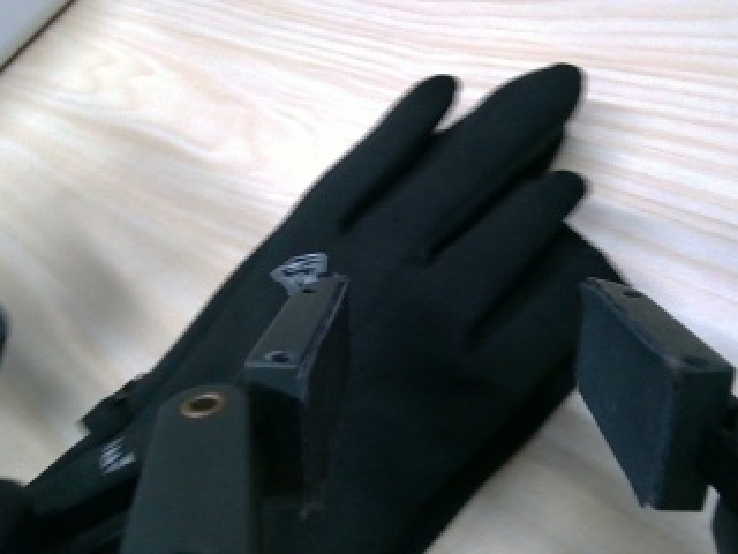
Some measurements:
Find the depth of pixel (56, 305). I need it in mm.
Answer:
Depth: 225 millimeters.
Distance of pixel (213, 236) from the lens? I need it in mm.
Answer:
Around 209 millimeters.
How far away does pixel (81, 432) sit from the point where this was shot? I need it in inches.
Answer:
The camera is 7.4 inches from pixel (81, 432).
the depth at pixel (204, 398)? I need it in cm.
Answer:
7.0 centimeters from the camera.
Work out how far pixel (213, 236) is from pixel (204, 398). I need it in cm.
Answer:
Looks like 14.8 centimeters.
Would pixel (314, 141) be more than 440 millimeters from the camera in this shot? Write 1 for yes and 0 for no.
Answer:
0
